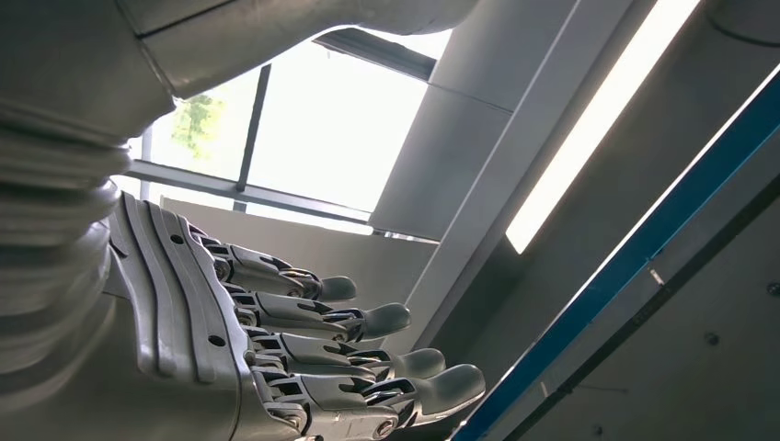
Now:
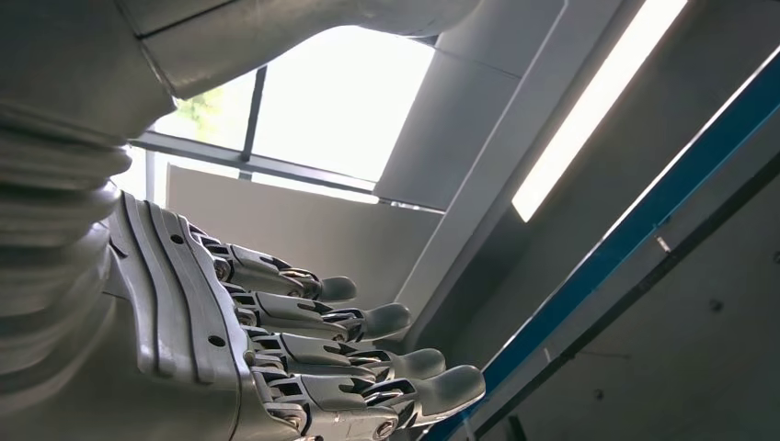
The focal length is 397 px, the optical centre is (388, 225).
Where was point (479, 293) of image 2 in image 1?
[475, 324]
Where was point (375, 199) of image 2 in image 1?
[370, 230]
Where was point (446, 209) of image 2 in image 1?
[440, 239]
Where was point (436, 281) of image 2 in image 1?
[431, 312]
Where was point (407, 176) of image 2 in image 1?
[401, 207]
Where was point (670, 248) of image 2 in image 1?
[663, 281]
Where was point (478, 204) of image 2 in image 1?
[472, 234]
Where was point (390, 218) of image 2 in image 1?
[384, 249]
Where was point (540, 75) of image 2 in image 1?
[531, 110]
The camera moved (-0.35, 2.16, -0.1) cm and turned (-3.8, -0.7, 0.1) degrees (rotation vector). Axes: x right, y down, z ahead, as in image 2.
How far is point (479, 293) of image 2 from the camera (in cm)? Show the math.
In image 1: (475, 324)
Lens distortion: small
With the camera's turn undone = (475, 324) rotated by (3.8, 0.7, -0.1) degrees = (479, 297)
Shift in y = 297 − 293 = 4 px, too small to triangulate
Estimated depth ≈ 239.8 cm
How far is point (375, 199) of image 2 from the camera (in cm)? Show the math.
In image 1: (370, 230)
Lens distortion: small
With the camera's turn undone = (370, 230) rotated by (3.8, 0.7, -0.1) degrees = (375, 204)
Shift in y = 204 − 199 = 5 px, too small to triangulate
Estimated depth ≈ 209.2 cm
